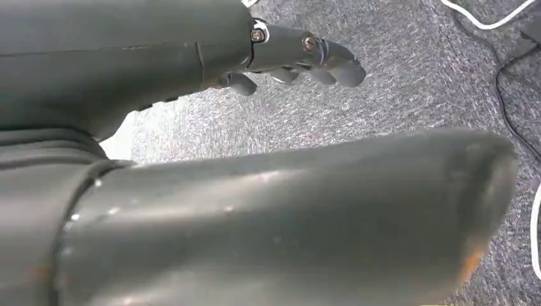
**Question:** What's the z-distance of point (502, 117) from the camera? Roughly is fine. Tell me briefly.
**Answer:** Roughly 25 cm.

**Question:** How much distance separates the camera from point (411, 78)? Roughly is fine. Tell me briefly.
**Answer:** 29 cm from the camera.

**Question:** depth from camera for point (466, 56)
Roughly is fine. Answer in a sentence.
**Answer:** The depth is 27 cm.

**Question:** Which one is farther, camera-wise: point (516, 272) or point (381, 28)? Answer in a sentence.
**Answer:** That's point (381, 28).

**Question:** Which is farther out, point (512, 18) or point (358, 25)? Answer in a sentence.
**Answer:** Point (358, 25), it's more distant.

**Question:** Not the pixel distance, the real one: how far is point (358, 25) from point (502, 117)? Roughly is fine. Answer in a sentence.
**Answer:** The distance is about 18 cm.

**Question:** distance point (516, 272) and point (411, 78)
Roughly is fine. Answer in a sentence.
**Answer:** It's about 20 cm.

